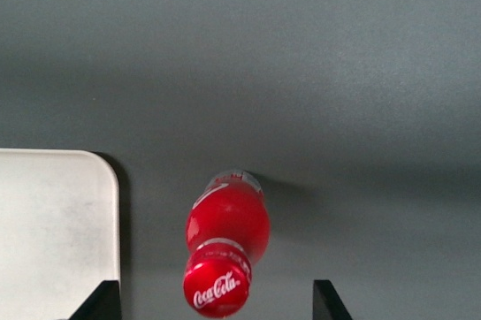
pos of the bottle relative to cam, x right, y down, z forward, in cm -0.3, 2.5, 18.0
